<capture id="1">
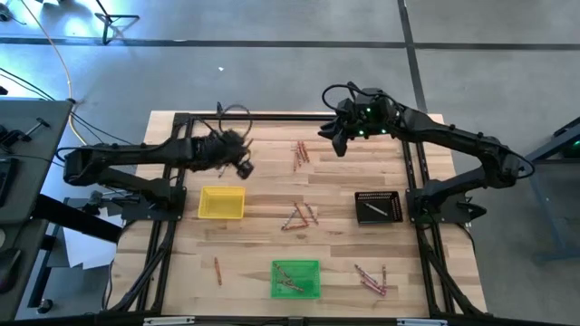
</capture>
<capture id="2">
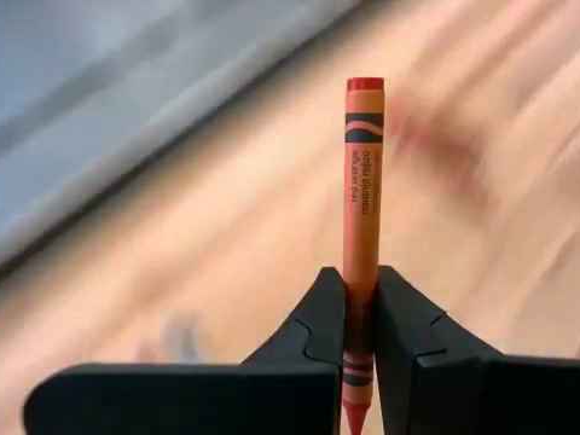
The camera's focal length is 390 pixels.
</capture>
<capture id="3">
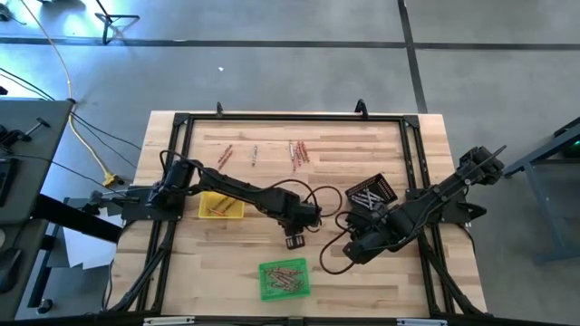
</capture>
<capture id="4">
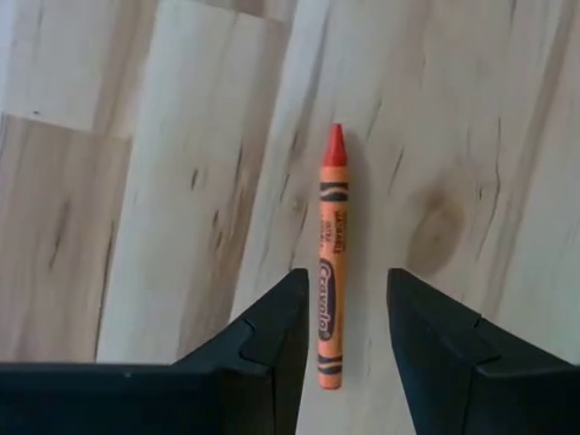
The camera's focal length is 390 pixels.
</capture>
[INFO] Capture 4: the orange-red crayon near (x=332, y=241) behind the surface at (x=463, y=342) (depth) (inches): 2.7
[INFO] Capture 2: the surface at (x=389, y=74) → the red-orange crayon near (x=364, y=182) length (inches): 12.0
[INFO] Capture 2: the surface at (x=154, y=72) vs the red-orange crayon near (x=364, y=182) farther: surface at (x=154, y=72)
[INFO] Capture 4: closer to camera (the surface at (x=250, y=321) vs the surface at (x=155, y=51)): surface at (x=250, y=321)
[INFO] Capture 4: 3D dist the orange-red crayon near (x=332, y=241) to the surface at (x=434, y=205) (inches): 1.5
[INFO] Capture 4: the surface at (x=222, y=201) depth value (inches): 5.4
